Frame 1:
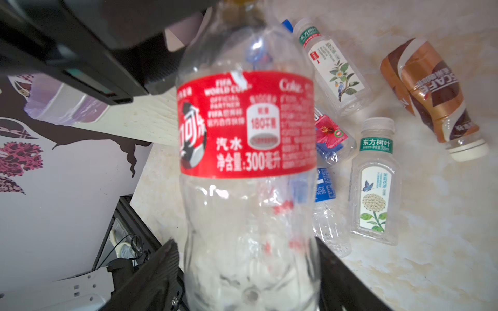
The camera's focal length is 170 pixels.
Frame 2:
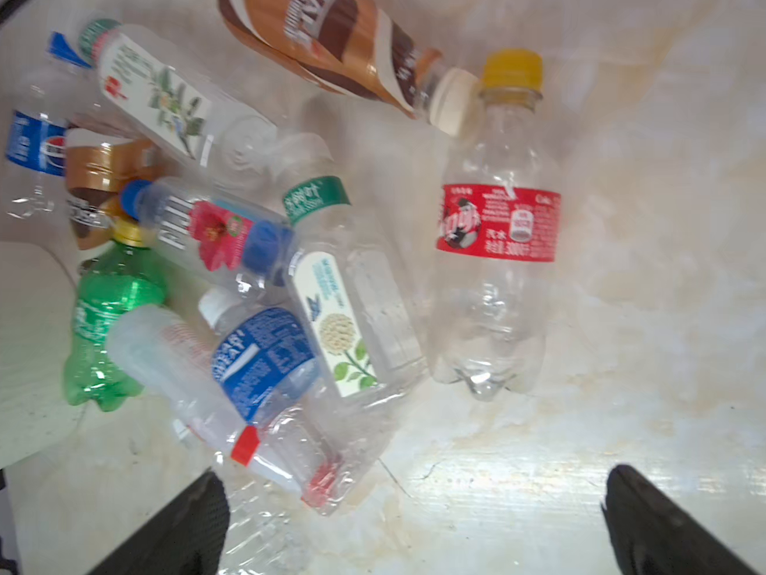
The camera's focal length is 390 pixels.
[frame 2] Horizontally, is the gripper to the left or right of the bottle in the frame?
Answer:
left
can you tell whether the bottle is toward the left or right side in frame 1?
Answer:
right
